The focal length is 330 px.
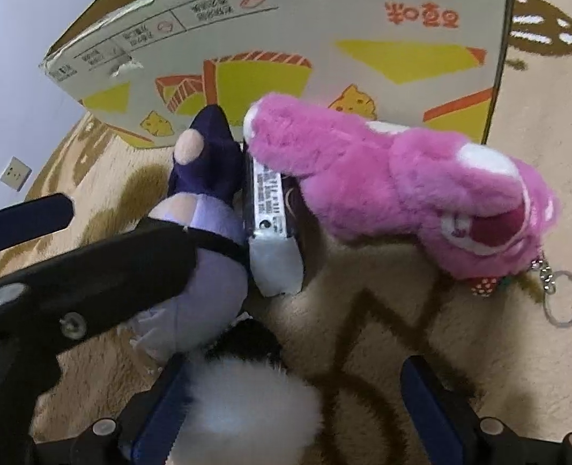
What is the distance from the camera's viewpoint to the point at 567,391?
0.278 ft

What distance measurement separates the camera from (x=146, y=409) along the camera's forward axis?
75mm

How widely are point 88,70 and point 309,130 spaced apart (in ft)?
0.464

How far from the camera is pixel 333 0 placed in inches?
3.66

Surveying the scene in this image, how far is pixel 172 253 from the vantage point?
0.077m

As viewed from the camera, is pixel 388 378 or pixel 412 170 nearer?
pixel 412 170

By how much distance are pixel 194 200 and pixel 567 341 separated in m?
0.160

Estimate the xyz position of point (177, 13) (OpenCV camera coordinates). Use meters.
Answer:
(-0.044, -0.090, 0.108)

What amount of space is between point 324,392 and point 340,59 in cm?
13.5

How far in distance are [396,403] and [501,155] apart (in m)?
0.096

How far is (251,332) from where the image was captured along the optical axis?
11.8cm

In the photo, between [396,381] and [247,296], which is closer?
[396,381]

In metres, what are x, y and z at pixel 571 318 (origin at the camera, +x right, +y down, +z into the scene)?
(0.120, 0.032, 0.097)

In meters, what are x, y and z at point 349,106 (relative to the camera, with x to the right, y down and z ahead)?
(0.029, -0.060, 0.145)

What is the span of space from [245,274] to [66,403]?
16.0 centimetres

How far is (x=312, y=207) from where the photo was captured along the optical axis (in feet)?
0.386

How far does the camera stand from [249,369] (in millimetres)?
99

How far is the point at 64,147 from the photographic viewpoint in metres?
0.336

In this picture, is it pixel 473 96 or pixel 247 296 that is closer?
pixel 473 96

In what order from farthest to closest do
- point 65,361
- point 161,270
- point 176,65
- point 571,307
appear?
1. point 65,361
2. point 176,65
3. point 571,307
4. point 161,270

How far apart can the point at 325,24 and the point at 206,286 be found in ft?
0.337

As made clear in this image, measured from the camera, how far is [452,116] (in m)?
0.128

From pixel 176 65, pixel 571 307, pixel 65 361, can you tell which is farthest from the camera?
pixel 65 361
